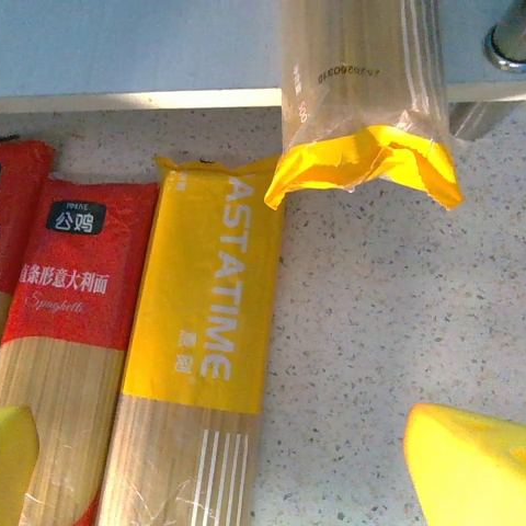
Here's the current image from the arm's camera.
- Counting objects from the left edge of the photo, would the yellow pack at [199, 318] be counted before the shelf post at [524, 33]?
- yes
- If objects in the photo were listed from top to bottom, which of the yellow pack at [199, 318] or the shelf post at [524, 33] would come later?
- the yellow pack
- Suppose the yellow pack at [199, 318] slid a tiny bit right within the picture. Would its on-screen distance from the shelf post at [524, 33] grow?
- no
